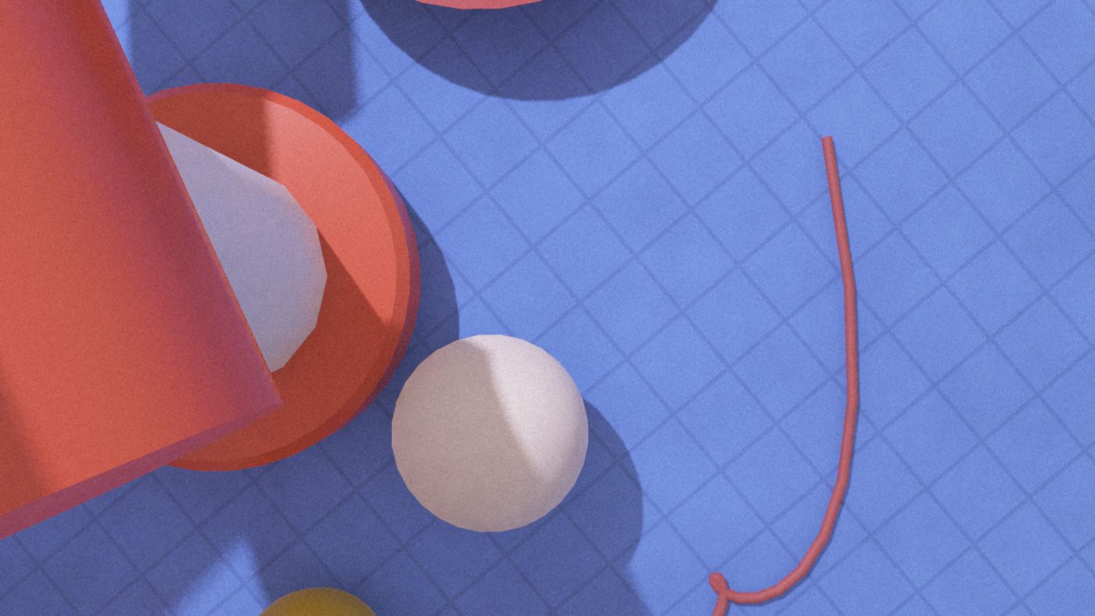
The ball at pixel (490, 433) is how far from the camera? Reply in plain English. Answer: About 28.4 centimeters from the camera.
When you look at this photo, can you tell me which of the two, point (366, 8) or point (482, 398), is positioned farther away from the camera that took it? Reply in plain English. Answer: It would be point (366, 8).
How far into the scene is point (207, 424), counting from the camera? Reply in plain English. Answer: 13.4 centimeters, roughly.
